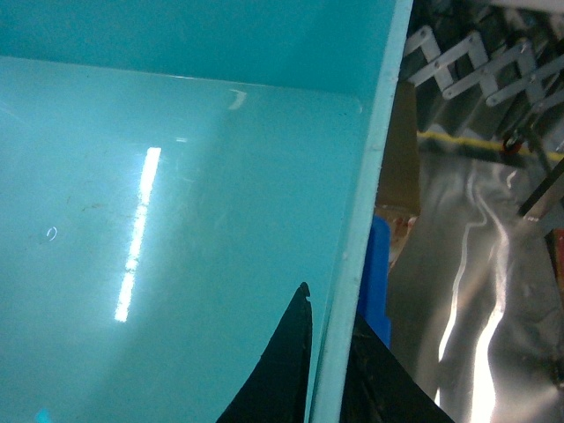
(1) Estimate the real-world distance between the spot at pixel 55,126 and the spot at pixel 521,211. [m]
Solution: 1.088
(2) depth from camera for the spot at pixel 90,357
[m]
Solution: 0.155
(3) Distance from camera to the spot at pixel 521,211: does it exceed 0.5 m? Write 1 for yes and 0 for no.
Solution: 1
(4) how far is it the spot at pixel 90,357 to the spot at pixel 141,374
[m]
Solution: 0.025
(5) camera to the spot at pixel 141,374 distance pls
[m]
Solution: 0.151
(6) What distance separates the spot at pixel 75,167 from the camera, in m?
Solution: 0.184
